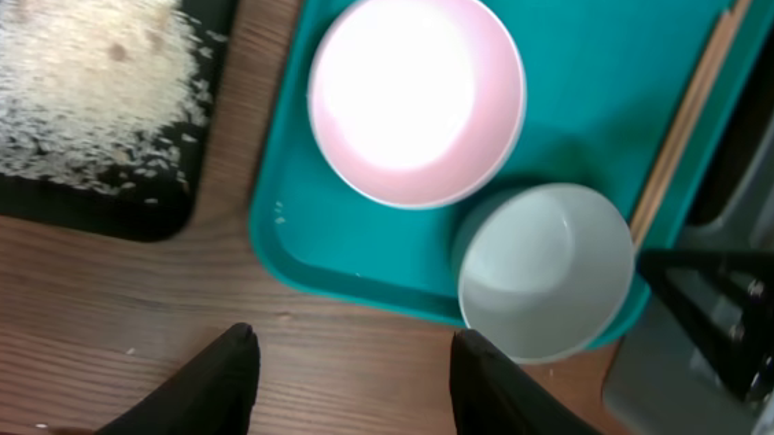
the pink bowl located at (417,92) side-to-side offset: 4 centimetres right
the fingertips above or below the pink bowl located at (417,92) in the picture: below
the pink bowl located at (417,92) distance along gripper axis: 21 centimetres
